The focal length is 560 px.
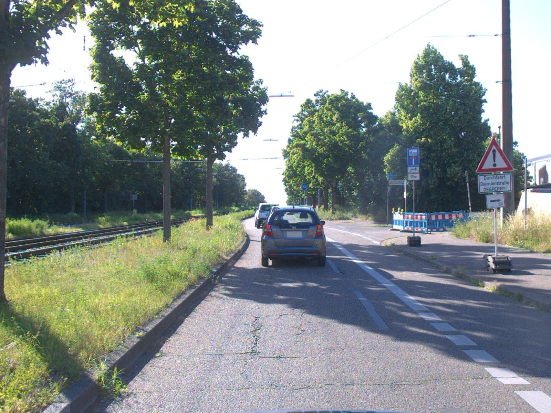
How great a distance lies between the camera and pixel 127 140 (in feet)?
57.3

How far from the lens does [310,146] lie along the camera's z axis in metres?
50.2

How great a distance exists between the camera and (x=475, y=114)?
4219cm

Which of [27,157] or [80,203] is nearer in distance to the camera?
[27,157]

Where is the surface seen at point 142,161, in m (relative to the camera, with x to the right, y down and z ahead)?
(-18.30, -5.93, 77.45)

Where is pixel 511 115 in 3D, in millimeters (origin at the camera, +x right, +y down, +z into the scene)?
(8733, -3217, 20147)

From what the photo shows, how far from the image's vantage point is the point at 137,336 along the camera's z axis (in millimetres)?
6038

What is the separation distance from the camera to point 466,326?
24.0 feet

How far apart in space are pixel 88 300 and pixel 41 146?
51091 millimetres

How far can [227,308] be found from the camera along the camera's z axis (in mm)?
8388

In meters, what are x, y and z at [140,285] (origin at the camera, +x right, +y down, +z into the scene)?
(-2.09, 1.17, 8.76)

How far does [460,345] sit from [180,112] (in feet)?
37.3

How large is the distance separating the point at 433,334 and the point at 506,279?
200 inches

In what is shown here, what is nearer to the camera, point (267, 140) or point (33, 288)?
point (33, 288)

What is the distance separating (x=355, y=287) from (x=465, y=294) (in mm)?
2030

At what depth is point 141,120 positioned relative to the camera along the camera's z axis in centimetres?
1549

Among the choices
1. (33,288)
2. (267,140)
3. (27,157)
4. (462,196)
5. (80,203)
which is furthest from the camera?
(80,203)

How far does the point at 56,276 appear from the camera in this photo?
10.3 meters

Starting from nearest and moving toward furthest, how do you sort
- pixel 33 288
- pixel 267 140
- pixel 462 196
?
pixel 33 288 → pixel 462 196 → pixel 267 140

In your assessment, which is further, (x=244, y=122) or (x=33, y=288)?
(x=244, y=122)

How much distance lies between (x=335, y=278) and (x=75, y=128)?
53278 millimetres

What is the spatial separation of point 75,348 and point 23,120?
51434 millimetres

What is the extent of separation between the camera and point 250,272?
43.0 feet
